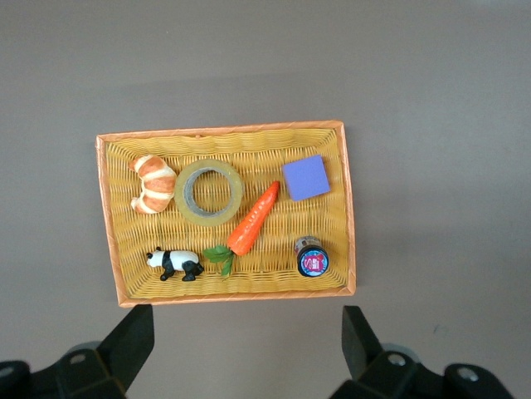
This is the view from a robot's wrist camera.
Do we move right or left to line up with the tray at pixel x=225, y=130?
Left, judging by the image.
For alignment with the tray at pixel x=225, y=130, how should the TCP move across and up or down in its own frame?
It's 5.8cm left and 14.6cm up.
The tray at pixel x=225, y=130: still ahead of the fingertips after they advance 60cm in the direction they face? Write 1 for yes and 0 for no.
0
